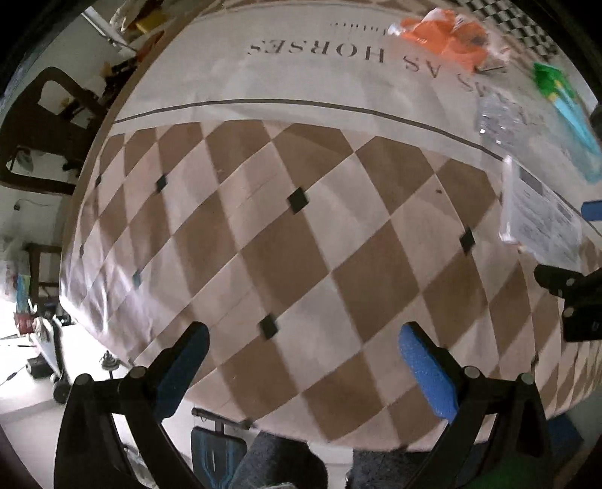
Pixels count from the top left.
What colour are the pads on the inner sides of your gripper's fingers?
Blue
is pixel (248, 159) more distant from the lens than pixel (469, 220)
Return a boolean.
true
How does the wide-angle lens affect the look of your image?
It bends straight lines into curves, especially towards the edges of the view.
Work out how far the table at (263, 233) is from the camera's viewpoint. In mm, please. Roughly is fine.
Roughly 204 millimetres.
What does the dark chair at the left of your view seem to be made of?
Dark wood
